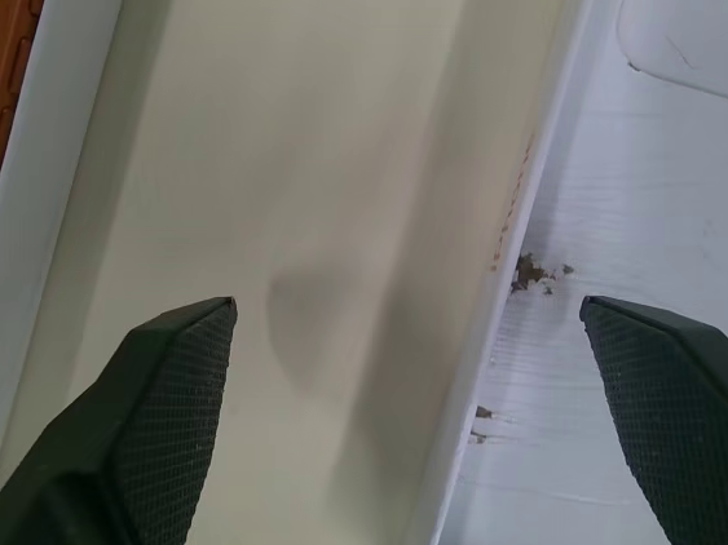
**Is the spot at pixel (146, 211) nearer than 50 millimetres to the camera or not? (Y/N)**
N.

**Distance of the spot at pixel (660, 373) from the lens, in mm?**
77 millimetres.

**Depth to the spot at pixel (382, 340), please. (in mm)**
120 millimetres.

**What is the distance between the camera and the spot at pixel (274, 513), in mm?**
119 millimetres.

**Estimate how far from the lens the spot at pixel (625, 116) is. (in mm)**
119 millimetres.

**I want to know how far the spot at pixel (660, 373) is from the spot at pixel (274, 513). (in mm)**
89 millimetres.

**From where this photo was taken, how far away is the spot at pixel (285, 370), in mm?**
120 millimetres.

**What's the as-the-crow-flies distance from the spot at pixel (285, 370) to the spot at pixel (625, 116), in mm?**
100 millimetres.

